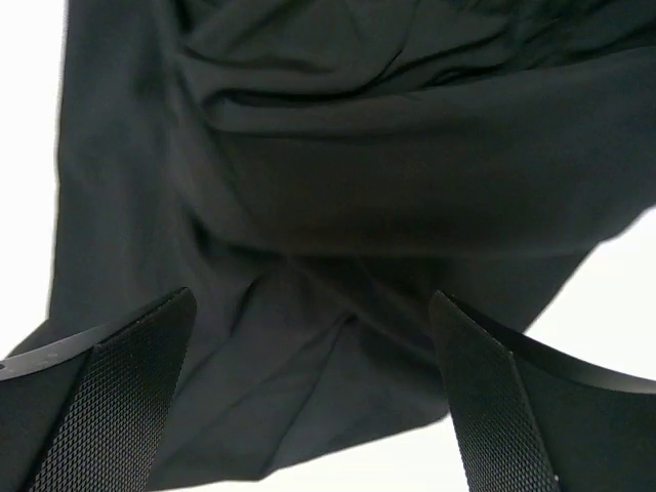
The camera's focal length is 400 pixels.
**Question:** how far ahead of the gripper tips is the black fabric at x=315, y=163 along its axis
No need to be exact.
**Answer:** It's 10 cm.

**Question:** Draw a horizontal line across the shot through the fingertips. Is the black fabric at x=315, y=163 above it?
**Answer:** Yes.

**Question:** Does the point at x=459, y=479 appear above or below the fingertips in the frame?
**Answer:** In the frame, the point at x=459, y=479 is below the fingertips.

